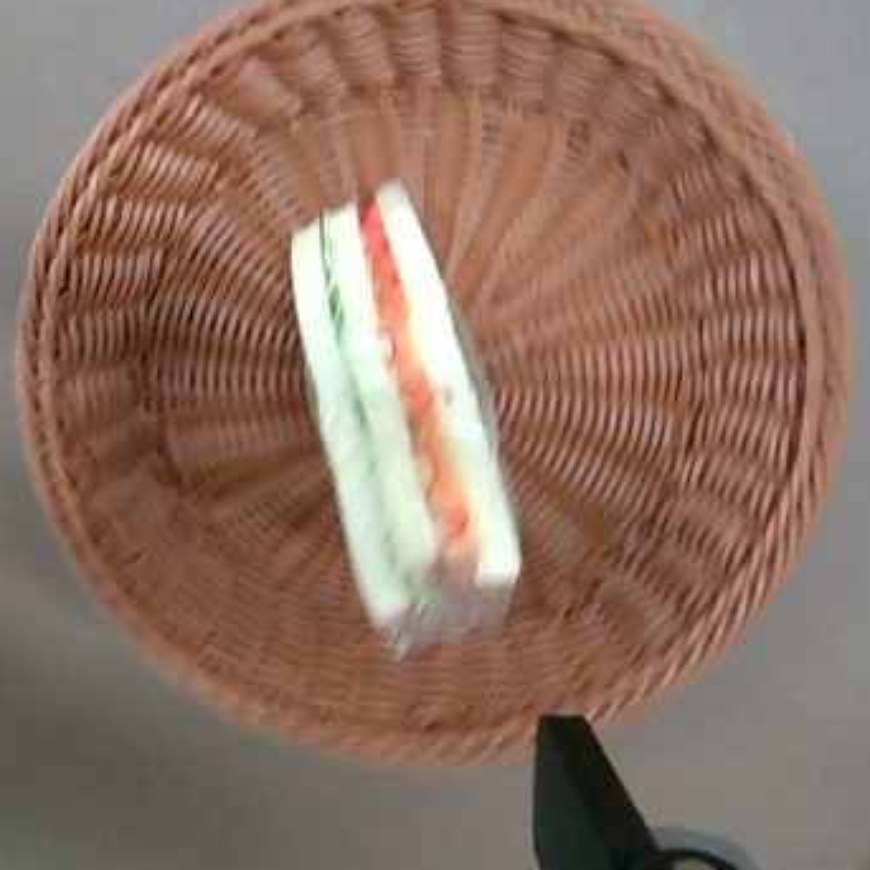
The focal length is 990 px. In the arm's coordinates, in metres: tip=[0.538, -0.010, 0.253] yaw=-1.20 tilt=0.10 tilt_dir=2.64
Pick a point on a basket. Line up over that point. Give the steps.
Basket: at (632, 237)
Spot straight below the gripper: (321, 473)
Gap right in the picture ≈ 0.111 m
Gap up in the picture ≈ 0.068 m
Picture right, in the arm's axes = (cos(yaw), sin(yaw)) = (cos(-1.20), sin(-1.20)) = (0.362, -0.932)
Picture up, in the arm's axes = (-sin(yaw), cos(yaw)) = (0.932, 0.362)
Move = gap right × picture right + gap up × picture up = 0.111 × (0.362, -0.932) + 0.068 × (0.932, 0.362) = (0.104, -0.079) m
Goal = tip + move = (0.538, -0.010) + (0.104, -0.079) = (0.642, -0.089) m
Distance to move = √(0.104² + (-0.079)²) = 0.131 m
Lined up before moving (within 0.02 m)? 0.131 ≥ 0.02, so no
